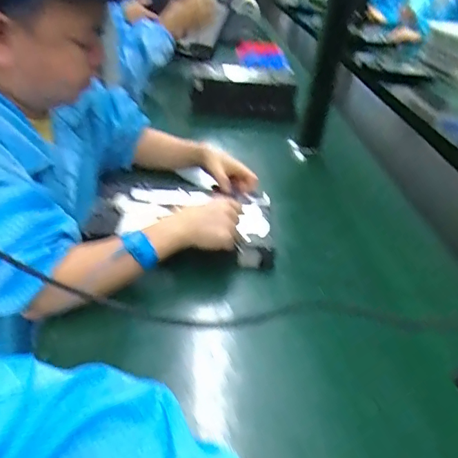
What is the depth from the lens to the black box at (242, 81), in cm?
118.4
